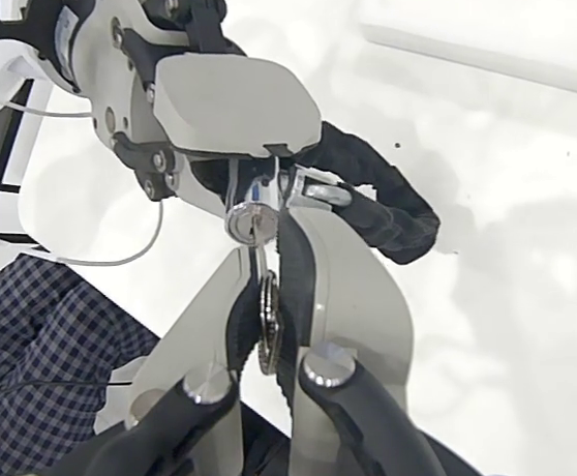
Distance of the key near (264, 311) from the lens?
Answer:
Its depth is about 11.7 centimeters.
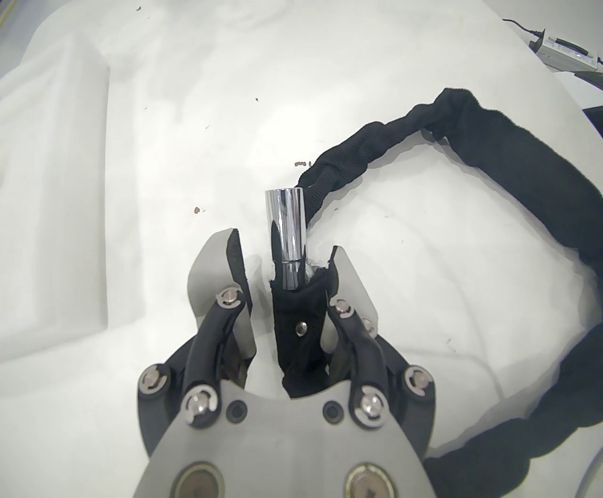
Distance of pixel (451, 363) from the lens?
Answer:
Its depth is about 11.0 centimeters.
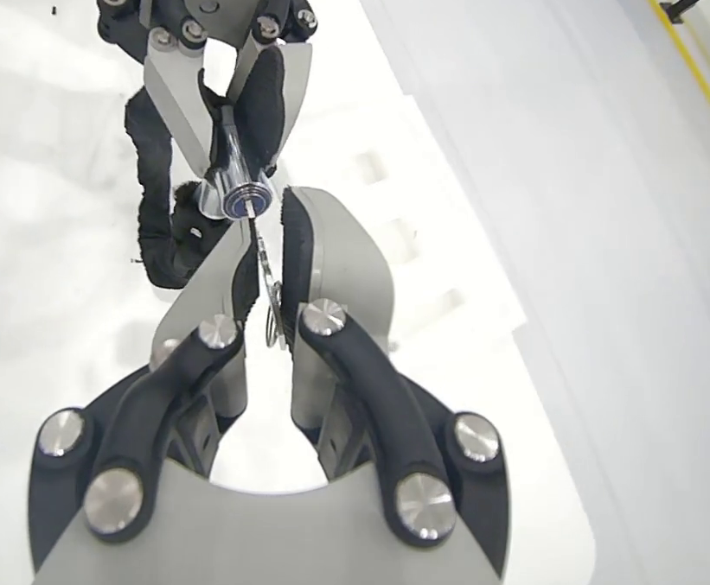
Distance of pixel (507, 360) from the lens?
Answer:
Its depth is about 55.4 centimeters.
